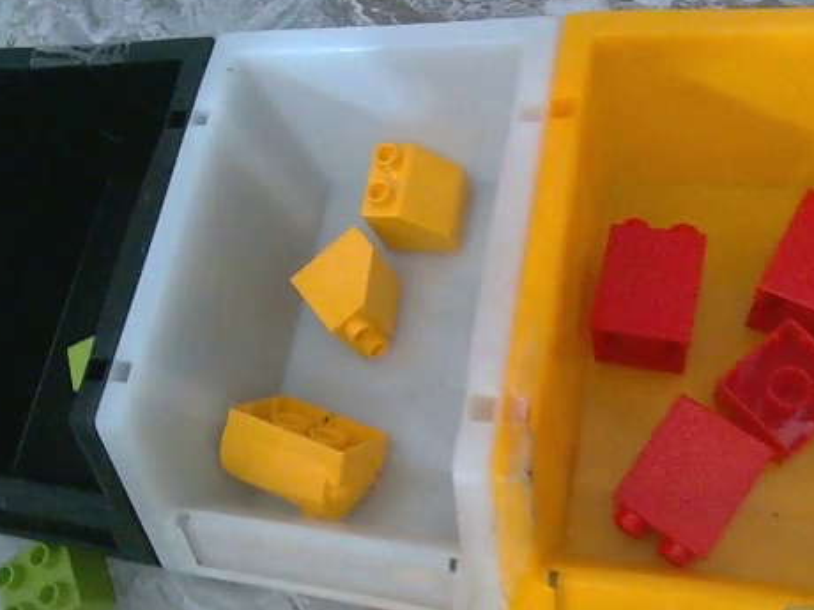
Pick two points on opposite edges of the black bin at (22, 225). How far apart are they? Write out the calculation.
True size ≈ 18.0 cm
Opposite edges: (14, 534), (69, 49)
Size in the image = √((69 − 14)² + (534 − 49)²) = 488 px
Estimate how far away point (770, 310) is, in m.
0.222
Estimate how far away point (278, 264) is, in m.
0.269
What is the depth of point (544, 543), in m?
0.194
